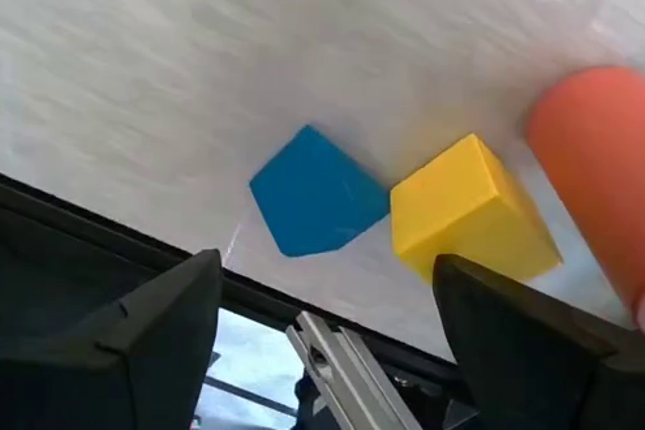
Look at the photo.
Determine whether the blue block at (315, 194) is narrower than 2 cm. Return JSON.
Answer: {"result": false}
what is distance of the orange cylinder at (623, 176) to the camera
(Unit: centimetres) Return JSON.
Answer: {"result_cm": 7.8}
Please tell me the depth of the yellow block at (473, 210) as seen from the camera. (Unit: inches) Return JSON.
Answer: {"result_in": 3.6}
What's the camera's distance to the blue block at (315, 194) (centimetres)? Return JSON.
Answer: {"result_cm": 11.9}
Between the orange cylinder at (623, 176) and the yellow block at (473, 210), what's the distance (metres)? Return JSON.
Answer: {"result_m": 0.027}
